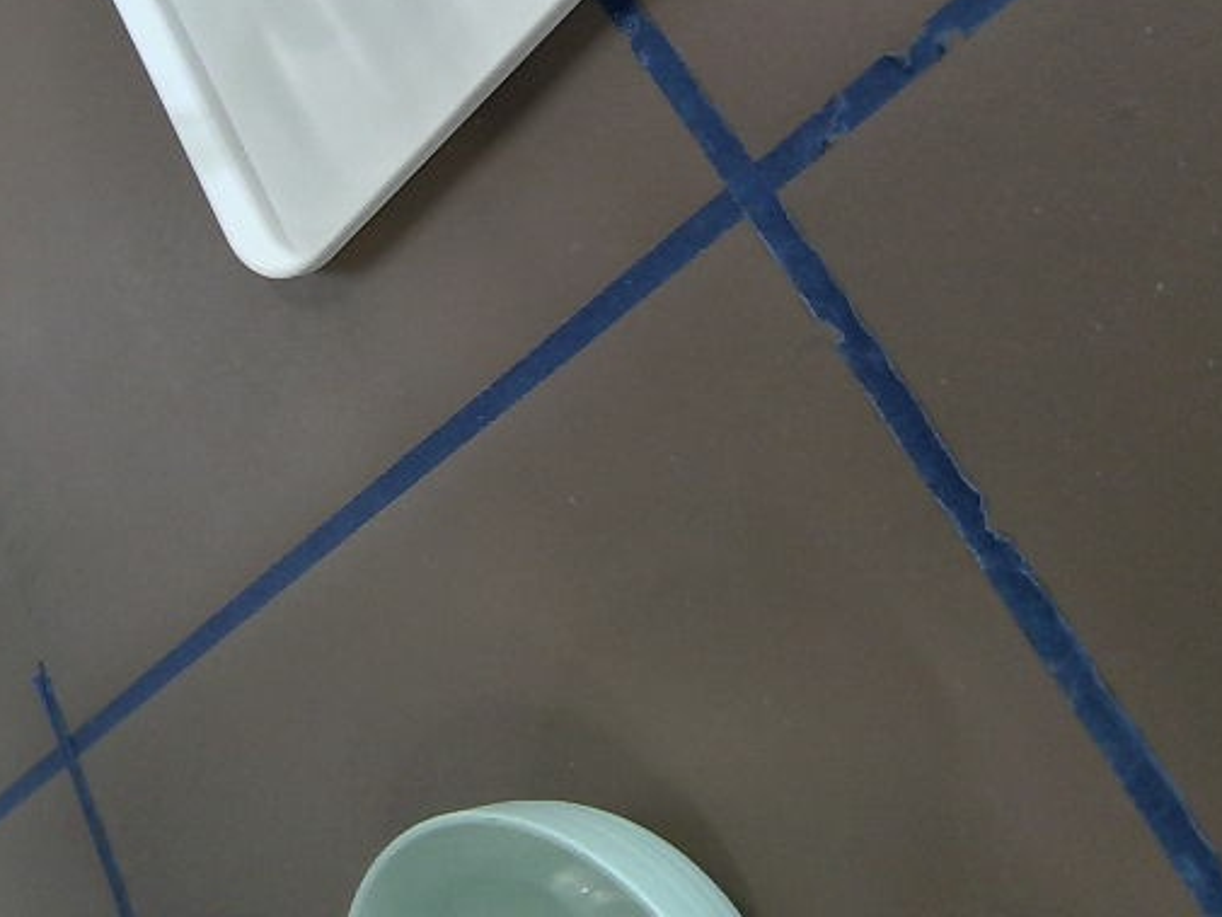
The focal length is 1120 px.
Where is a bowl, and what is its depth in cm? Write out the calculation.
Location: (523, 857)
Edges: (376, 858), (688, 858)
Size in the image = 688 - 376 = 312 px
True size ≈ 8.5 cm
Depth = focal length * true size / size in the image = 1120 * 8.5 / 312 = 30.5 cm
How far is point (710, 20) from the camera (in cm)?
30.5
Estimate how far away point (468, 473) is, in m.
0.360
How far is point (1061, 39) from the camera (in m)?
0.254
